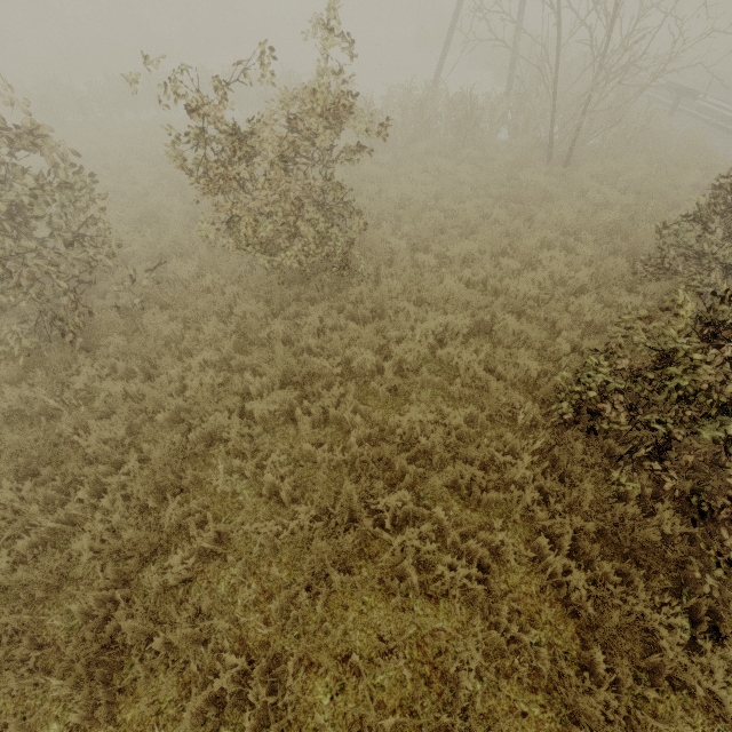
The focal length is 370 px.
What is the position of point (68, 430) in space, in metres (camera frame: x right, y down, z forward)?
(-4.33, 0.94, 5.32)

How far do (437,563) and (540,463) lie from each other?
6.75 feet

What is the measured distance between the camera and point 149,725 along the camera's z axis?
3.46m

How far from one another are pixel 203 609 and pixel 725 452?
577 cm

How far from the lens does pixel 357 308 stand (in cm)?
719

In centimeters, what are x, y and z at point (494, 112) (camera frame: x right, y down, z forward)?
(483, -951, 1373)

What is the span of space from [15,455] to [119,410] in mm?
1345

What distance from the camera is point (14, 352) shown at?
639 cm

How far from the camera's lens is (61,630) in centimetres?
399

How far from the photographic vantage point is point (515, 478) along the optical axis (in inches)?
184

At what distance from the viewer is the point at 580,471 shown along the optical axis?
15.5ft

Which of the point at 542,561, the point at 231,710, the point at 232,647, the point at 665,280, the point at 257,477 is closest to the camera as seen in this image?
the point at 231,710

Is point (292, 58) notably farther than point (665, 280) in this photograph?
Yes

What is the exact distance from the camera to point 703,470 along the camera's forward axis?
5039 mm

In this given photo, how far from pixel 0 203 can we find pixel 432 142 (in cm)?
1217

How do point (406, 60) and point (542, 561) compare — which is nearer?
point (542, 561)

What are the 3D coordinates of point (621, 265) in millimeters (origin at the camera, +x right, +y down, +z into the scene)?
(5271, -2064, 7547)

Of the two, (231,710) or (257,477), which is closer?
(231,710)

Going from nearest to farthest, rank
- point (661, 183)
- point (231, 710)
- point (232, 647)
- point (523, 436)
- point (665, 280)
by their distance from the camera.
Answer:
point (231, 710) → point (232, 647) → point (523, 436) → point (665, 280) → point (661, 183)

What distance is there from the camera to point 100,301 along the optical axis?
24.5 feet

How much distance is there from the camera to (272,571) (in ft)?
13.5

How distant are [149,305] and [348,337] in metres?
4.38

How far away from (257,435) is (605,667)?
4.91m
